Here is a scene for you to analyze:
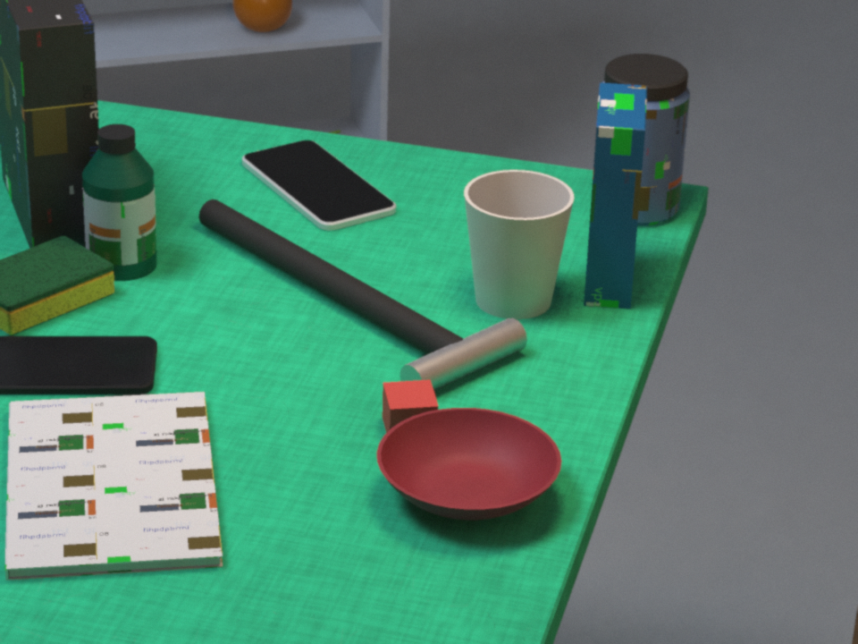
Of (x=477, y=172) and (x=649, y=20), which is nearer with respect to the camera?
(x=477, y=172)

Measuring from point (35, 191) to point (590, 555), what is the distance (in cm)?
116.1

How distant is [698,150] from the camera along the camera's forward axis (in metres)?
3.864

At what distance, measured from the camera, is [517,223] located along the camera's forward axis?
5.904 ft

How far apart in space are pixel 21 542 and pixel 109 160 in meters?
0.406

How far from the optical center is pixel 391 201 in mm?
2013

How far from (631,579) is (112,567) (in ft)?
4.448

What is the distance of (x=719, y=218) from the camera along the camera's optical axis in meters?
3.651

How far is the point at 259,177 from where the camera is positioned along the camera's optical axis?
2.058m

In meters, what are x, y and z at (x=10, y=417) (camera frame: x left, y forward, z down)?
(0.307, 1.694, 0.070)

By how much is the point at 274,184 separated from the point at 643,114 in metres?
0.377

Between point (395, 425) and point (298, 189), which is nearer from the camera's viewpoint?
point (395, 425)

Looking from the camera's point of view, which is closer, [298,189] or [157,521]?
[157,521]

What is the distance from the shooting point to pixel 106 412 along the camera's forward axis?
170.1 centimetres

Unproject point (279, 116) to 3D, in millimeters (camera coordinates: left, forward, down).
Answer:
(255, 3933, -350)

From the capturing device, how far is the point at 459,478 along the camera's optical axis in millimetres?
1649

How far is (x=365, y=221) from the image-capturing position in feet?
6.540
